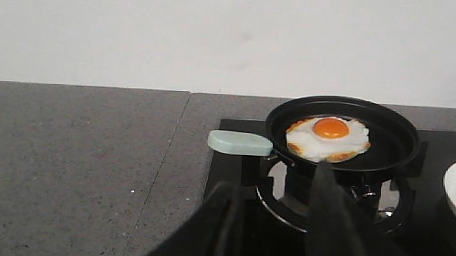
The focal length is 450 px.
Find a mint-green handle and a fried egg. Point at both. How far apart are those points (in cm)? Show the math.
Mint-green handle: pixel (224, 141), depth ≈ 38.6 cm
Fried egg: pixel (320, 138), depth ≈ 49.3 cm
Gap in the image plane ≈ 9.2 cm
Depth gap = 49.3 - 38.6 = 10.7 cm
Distance = √(gap in the image plane² + depth gap²) = √(9.2² + 10.7²) = 14.1 cm
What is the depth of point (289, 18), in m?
0.718
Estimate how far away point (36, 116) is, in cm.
65.2
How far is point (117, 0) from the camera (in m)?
0.697
